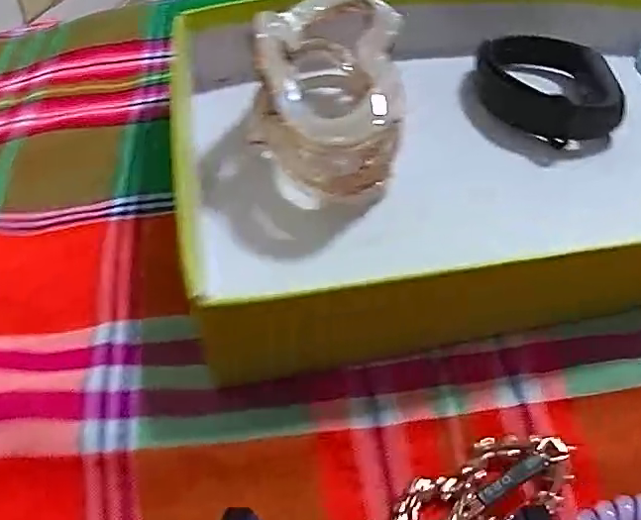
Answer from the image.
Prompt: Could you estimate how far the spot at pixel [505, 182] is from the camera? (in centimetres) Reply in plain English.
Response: The estimated depth of the spot at pixel [505, 182] from the camera is 19.3 centimetres.

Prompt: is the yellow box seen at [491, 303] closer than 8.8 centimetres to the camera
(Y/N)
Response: N

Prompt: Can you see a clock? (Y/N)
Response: N

